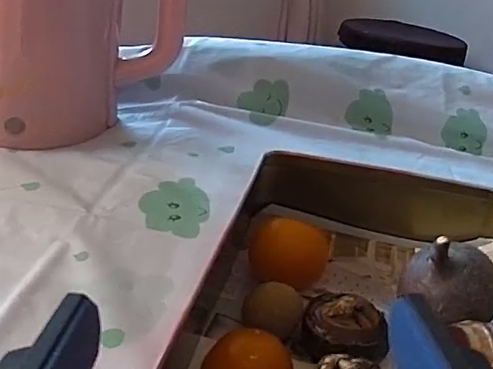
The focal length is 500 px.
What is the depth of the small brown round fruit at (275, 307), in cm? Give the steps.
True size ≈ 2.5 cm
Opposite edges: (246, 296), (301, 318)
Size in the image = √((301 - 246)² + (318 - 296)²) = 59 px
Distance = focal length × true size / size in the image = 500 × 2.5 / 59 = 21.2 cm
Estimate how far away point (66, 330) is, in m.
0.099
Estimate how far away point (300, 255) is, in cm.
23.1
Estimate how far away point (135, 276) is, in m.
0.242
